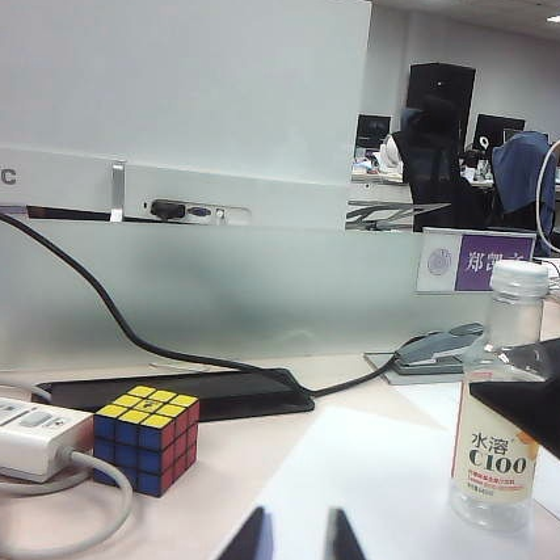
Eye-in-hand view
With respect to the fingers, the white power strip is located on the left.
Measured at the fingertips, my distance to the bottle at column 493, row 468 is 0.375 m.
